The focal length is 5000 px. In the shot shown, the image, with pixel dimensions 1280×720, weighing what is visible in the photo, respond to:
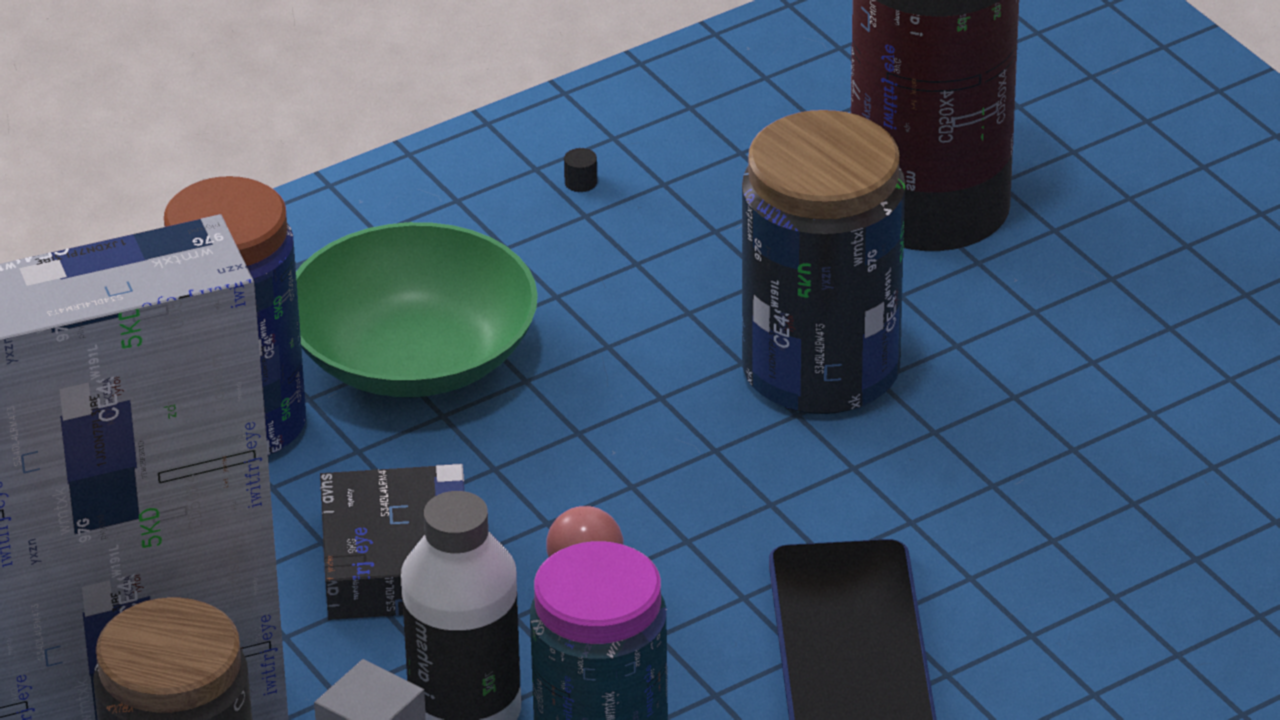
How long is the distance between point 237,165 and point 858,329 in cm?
166.5

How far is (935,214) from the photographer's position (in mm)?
2683

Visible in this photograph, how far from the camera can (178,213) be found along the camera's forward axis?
250.2 cm

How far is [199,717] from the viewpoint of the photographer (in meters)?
2.237

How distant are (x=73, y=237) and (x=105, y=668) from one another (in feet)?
6.143

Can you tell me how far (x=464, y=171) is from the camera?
276.0 cm

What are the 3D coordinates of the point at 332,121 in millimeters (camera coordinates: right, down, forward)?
(-258, -200, 4200)

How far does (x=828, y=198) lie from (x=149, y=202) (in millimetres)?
1689

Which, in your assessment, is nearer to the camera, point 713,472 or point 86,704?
point 86,704

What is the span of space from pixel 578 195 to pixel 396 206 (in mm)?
100

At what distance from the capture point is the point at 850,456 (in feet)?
8.425

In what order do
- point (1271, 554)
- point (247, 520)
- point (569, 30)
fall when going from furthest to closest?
point (569, 30)
point (1271, 554)
point (247, 520)

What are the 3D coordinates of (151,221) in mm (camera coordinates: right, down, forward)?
(-400, -113, 4096)

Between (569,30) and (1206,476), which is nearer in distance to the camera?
(1206,476)

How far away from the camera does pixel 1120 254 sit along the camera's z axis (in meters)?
2.695

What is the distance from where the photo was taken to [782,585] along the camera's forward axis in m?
2.480

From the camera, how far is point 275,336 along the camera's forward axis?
2524 mm

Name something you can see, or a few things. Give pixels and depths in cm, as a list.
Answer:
- cap [580, 170]: 273.5 cm
- bottle [462, 614]: 235.3 cm
